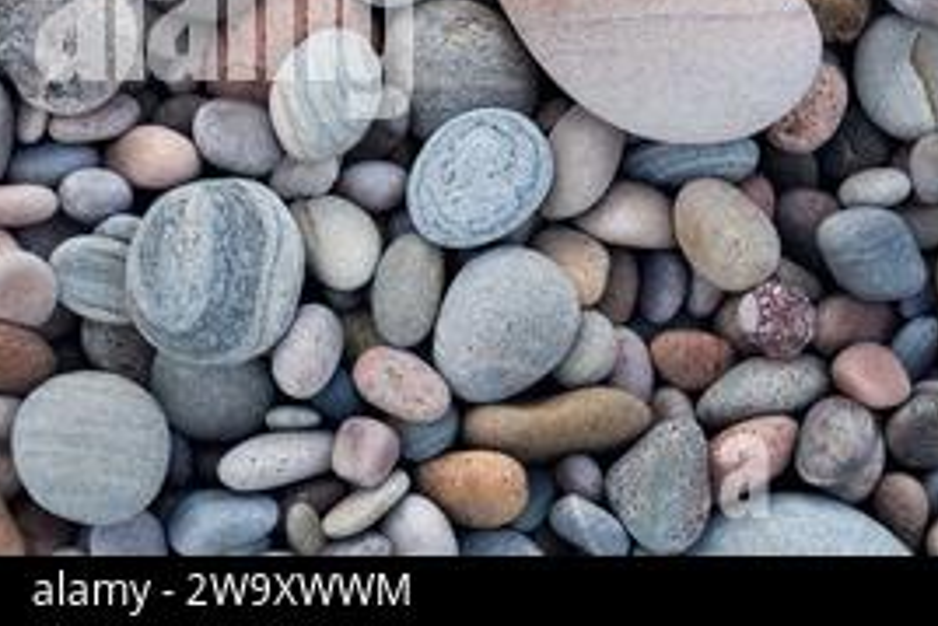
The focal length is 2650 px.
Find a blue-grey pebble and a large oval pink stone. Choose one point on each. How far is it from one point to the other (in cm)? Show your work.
Blue-grey pebble: pixel (799, 529), depth ≈ 79.9 cm
Large oval pink stone: pixel (645, 5), depth ≈ 81.6 cm
Difference across the image ≈ 16.4 cm
Depth difference = 81.6 - 79.9 = 1.7 cm
Distance = √(difference across the image² + depth difference²) = √(16.4² + 1.7²) = 16.5 cm
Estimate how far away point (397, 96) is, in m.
0.823
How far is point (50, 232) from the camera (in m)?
0.824
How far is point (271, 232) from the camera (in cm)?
80.2
